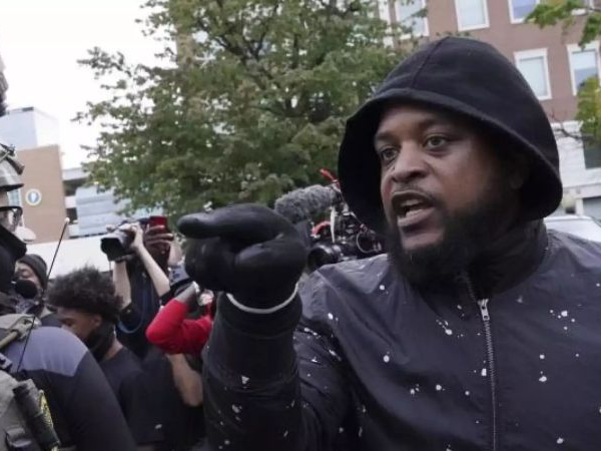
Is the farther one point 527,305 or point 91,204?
point 91,204

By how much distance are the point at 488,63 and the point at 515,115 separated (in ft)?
0.46

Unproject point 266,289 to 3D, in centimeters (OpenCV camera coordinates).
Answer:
(-6, 12, 188)

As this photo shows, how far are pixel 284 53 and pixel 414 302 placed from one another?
17.5 metres

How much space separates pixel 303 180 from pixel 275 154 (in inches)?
27.4

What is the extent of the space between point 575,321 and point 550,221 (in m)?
6.05

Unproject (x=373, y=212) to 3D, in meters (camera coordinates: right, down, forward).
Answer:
(0.19, -0.03, 2.70)

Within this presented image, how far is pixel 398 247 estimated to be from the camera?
238cm

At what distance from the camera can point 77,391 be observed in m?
2.78

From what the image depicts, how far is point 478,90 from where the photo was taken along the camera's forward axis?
2374 millimetres

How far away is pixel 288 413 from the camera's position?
2.04 m

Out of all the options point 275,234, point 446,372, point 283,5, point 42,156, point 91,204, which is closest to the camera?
point 275,234

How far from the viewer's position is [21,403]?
236 centimetres

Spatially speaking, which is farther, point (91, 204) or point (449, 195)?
point (91, 204)

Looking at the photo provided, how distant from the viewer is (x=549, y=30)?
33491 mm

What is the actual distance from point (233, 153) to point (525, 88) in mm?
16099

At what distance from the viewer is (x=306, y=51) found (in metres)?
19.8

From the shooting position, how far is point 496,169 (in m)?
2.46

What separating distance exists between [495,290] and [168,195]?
16.9m

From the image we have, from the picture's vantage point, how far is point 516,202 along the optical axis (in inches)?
100

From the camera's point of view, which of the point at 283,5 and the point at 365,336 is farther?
the point at 283,5

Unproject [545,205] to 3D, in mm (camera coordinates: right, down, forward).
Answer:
(601, -48, 2518)

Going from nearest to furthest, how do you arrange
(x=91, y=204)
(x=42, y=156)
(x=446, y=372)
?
(x=446, y=372) → (x=91, y=204) → (x=42, y=156)
